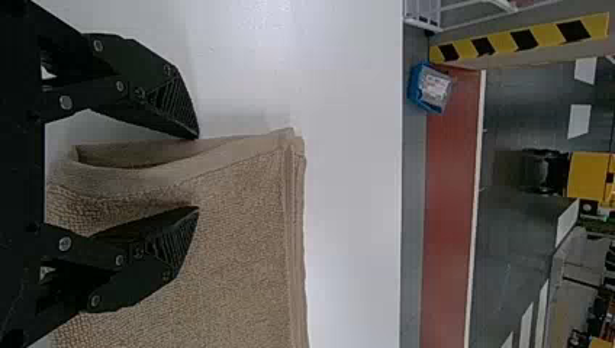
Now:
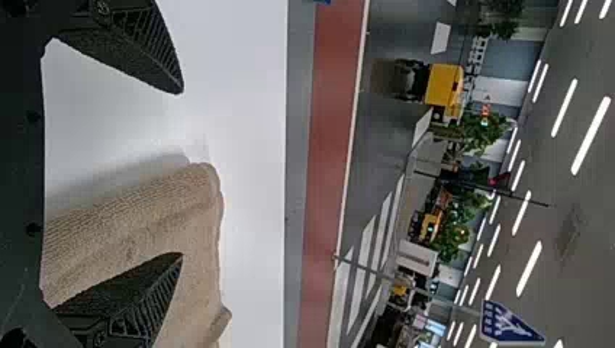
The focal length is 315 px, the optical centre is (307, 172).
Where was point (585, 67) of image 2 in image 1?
out of view
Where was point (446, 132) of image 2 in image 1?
[605, 228]
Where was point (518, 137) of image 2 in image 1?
out of view
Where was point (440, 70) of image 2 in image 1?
[584, 159]
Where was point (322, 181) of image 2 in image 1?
[440, 291]
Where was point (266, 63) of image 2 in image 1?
[379, 261]
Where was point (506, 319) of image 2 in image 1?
out of view
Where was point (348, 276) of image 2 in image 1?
out of view
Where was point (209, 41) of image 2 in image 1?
[326, 265]
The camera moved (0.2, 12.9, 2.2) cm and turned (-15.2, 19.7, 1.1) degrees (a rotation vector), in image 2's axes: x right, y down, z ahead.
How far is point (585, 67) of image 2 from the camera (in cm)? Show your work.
Same point in image 1: out of view, so can't triangulate
Depth by eye ~ 623.9 cm
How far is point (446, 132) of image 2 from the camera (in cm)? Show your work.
Same point in image 1: (605, 228)
Lens distortion: small
With the camera's turn undone = (605, 228) rotated by (15.2, -19.7, -1.1) degrees = (444, 137)
Shift in y = 137 - 132 = 5 px, too small to triangulate
Depth by eye ~ 811.1 cm
